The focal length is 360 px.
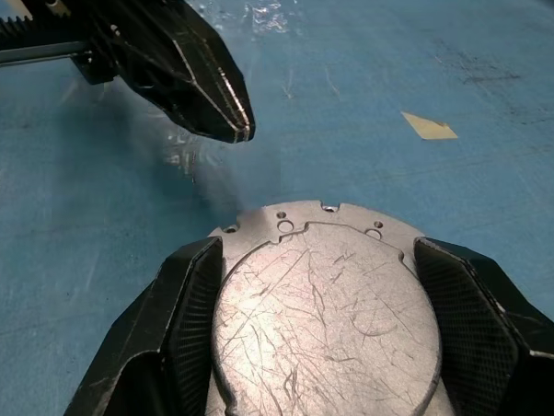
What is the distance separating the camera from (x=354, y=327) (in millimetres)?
82

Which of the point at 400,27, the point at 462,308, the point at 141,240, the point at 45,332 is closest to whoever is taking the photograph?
the point at 462,308

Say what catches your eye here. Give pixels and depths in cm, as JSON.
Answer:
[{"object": "lid", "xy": [323, 326], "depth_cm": 8.2}]

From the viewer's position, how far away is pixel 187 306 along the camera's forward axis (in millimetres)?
69

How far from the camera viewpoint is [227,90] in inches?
4.00

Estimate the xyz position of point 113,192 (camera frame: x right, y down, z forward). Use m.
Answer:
(-0.082, -0.008, 0.183)

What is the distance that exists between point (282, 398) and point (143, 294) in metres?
0.034

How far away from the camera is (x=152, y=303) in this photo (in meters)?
0.069

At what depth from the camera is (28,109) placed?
0.722 ft

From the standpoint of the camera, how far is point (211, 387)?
0.076 meters

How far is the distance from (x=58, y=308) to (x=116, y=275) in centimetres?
2.4

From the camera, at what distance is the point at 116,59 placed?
11.9 cm

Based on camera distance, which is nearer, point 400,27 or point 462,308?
point 462,308

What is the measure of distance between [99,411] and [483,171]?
0.756 ft

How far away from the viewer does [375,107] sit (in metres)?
0.251

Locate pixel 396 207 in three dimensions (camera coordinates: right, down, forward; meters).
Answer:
(0.063, 0.000, 0.192)

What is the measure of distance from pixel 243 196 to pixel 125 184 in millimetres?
61
